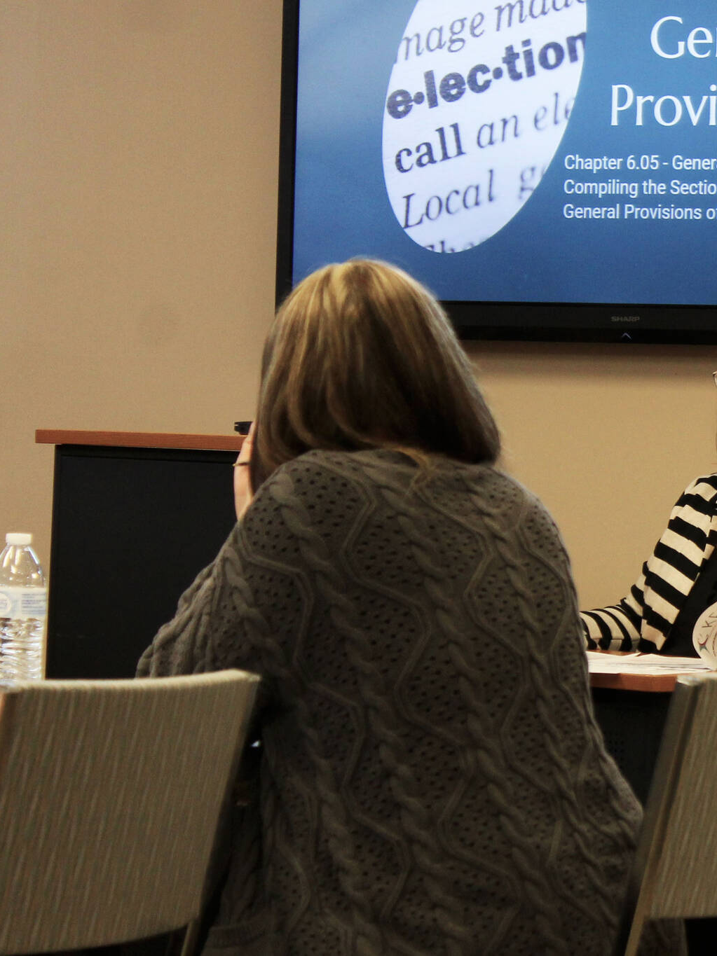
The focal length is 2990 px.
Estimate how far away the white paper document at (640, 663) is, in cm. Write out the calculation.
Endpoints: (588, 662), (709, 667)
Physical size ≈ 18.2 cm
Size in pixels = √((709 − 588)² + (667 − 662)²) = 121 px
Depth = focal length × physical size ÷ size in pixels = 2990 × 18.2 ÷ 121 = 449.7 cm
